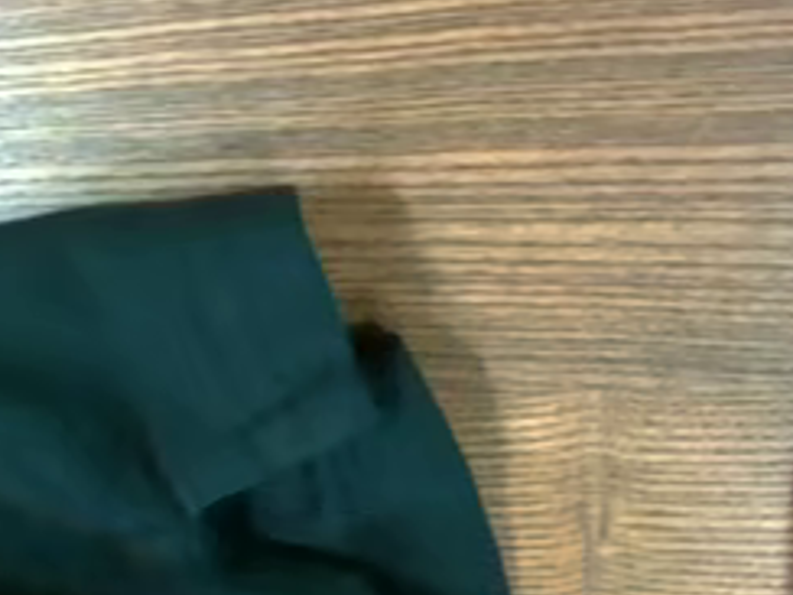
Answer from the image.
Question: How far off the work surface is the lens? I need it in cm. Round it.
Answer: around 20 centimetres

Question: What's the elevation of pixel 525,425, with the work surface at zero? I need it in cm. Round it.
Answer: around 0 centimetres

